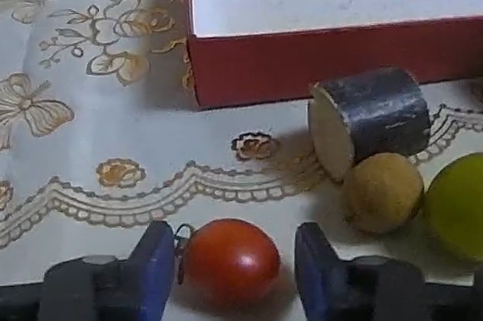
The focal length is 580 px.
the red cherry tomato near (229, 259), width
Answer in mm.
28 millimetres

How far away does the red cherry tomato near (229, 259) sit from the point where this was shot (mm)?
157 millimetres

